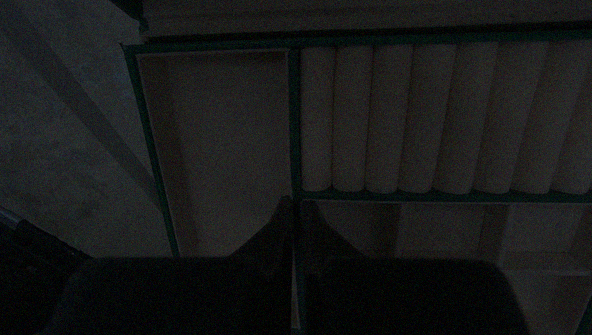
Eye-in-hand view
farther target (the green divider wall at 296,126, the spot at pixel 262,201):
the spot at pixel 262,201
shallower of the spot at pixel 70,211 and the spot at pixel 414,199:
the spot at pixel 414,199
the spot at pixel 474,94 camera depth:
12.8 cm
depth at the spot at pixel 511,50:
12.3 cm
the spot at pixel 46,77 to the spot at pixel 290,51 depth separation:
8.4 cm
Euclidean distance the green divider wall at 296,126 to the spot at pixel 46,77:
19.5 cm
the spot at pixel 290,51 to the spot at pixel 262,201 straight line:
7.9 cm
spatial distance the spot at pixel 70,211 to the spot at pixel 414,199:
25.3 cm
